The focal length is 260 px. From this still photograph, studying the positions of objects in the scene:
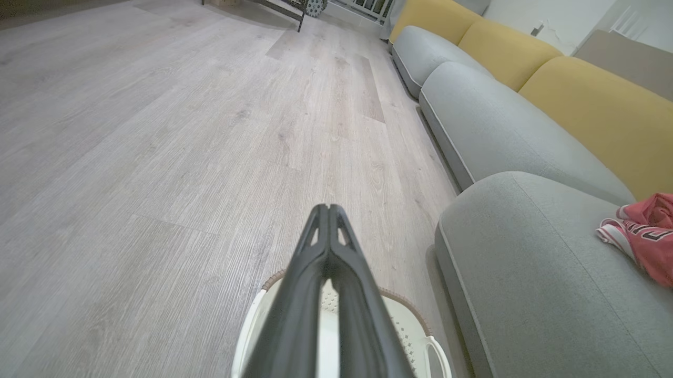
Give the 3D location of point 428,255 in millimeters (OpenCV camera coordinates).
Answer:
(282, 228, 771)

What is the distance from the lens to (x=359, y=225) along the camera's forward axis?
758 millimetres

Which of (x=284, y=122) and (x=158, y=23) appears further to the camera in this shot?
(x=158, y=23)

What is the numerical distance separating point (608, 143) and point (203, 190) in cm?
163.6

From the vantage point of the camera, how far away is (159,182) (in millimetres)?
621

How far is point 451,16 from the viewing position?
2.48 metres

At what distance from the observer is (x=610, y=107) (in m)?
1.13

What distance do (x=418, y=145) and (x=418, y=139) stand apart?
67mm

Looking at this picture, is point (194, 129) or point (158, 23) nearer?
point (194, 129)

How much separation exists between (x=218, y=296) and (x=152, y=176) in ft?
1.16

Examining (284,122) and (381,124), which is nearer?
(284,122)

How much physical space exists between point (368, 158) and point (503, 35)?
6.108 ft

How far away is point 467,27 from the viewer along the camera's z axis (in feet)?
8.24

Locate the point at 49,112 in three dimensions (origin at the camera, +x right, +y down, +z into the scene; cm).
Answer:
(-76.6, -18.3, 65.0)

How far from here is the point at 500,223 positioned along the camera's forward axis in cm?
53.6

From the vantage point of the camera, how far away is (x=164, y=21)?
1319 millimetres

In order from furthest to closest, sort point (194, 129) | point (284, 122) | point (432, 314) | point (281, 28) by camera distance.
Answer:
point (281, 28) → point (284, 122) → point (194, 129) → point (432, 314)

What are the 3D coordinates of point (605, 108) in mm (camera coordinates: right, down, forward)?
(1284, -338, 1150)

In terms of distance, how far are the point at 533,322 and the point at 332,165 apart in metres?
0.69

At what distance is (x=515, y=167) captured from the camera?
85.7 cm

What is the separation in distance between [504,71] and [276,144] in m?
1.85

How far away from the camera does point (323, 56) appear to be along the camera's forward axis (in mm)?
1858

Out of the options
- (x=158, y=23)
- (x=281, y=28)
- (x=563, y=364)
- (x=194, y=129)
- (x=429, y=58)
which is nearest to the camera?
(x=563, y=364)
